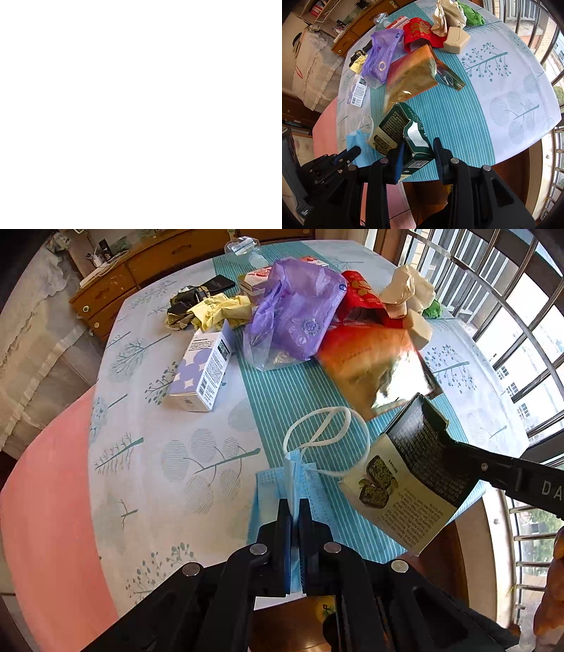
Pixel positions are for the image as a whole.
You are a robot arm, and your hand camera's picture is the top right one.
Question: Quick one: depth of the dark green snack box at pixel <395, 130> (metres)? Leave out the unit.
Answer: 0.133

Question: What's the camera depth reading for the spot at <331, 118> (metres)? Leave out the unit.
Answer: 0.681

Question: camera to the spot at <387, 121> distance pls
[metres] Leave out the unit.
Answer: 0.135

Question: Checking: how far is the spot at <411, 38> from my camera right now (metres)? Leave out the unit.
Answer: 0.170

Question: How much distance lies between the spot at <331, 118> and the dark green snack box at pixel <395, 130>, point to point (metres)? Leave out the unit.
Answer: 0.895

